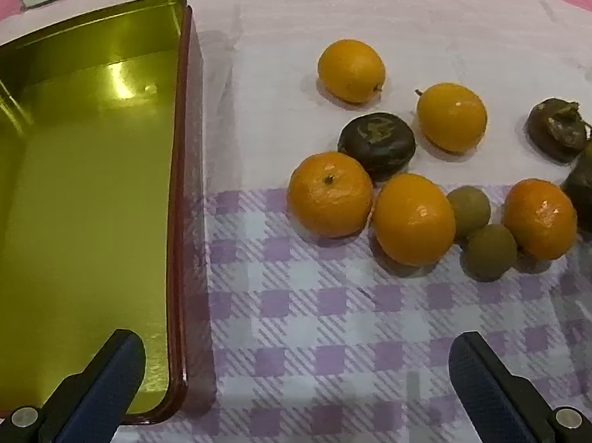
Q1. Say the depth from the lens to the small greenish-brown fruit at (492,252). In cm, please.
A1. approximately 16.4 centimeters

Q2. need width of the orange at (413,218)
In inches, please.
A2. approximately 1.5 inches

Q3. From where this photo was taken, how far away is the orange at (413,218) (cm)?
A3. approximately 15.8 centimeters

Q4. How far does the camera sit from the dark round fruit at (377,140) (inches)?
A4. approximately 7.3 inches

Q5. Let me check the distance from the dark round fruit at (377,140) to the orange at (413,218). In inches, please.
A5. approximately 1.9 inches

